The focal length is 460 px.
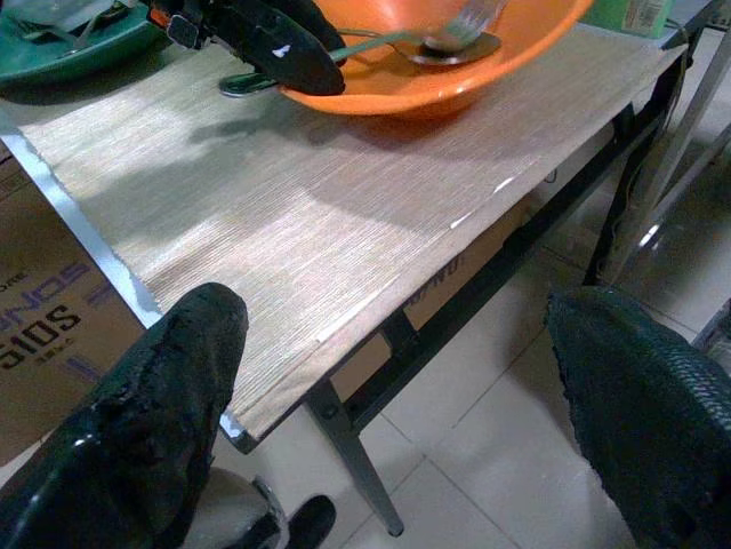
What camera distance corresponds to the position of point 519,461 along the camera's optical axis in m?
0.778

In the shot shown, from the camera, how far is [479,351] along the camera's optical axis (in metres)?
0.886

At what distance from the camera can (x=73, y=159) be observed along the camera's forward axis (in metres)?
0.325

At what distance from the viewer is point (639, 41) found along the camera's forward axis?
0.964 ft

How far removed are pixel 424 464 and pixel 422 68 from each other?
2.250 feet

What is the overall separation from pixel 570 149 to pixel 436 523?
0.687m

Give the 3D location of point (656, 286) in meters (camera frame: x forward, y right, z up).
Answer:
(0.880, 0.548, -0.030)

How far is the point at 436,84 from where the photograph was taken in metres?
0.283

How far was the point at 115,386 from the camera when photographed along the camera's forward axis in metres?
0.064

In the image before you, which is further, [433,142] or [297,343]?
[433,142]

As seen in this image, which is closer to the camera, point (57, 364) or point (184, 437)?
point (184, 437)

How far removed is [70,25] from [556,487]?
875 mm

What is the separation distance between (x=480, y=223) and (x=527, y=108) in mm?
93

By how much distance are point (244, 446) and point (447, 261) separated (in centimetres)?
12.2

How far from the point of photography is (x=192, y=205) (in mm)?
273

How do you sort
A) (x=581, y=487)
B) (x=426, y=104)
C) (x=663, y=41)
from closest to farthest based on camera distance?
(x=426, y=104), (x=663, y=41), (x=581, y=487)

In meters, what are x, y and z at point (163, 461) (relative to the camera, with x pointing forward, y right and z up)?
(0.063, -0.028, -0.026)

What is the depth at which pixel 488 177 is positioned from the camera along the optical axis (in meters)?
0.247

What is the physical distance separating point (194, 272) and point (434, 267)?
12.3 cm

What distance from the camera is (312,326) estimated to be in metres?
0.209

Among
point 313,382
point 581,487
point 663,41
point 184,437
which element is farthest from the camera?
point 581,487

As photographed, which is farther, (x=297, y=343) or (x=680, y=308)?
(x=680, y=308)

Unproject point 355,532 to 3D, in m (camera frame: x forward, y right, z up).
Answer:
(0.763, -0.020, -0.431)
